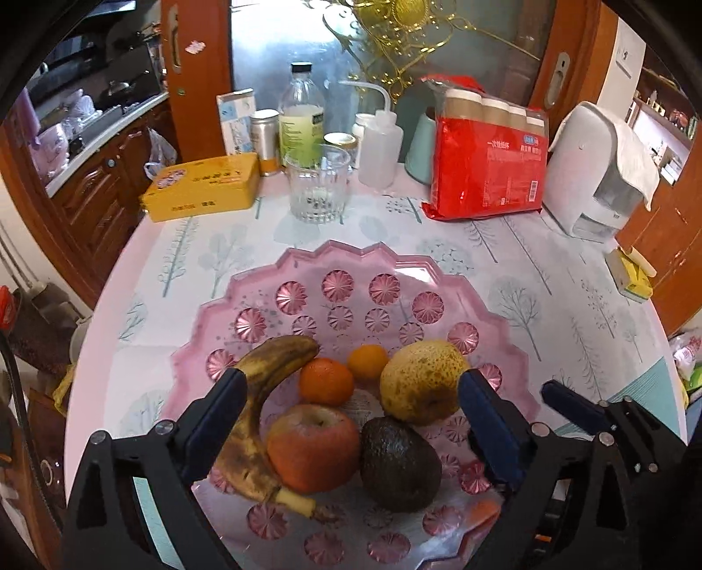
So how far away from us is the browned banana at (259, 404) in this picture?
6.8 in.

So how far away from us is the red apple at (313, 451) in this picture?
5.8 in.

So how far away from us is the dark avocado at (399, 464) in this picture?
5.8 in.

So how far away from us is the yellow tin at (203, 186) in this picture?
12.8 in.

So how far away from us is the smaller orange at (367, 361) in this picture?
8.6 in.

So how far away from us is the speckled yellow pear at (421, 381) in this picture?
6.9 in.

